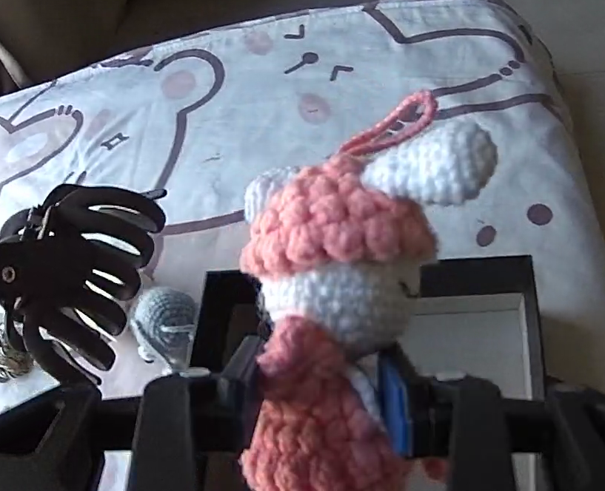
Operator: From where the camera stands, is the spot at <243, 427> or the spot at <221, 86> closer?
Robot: The spot at <243, 427>.
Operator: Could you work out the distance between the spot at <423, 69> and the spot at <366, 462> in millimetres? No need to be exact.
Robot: 437 mm.
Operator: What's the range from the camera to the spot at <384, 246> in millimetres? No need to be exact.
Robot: 117 mm.
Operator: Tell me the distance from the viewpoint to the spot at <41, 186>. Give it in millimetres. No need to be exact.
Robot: 555 mm.
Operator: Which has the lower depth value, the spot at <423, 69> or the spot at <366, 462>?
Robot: The spot at <366, 462>.
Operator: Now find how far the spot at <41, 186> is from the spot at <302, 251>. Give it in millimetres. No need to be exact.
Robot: 524 mm.
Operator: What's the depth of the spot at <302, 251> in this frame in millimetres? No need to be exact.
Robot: 121 mm.
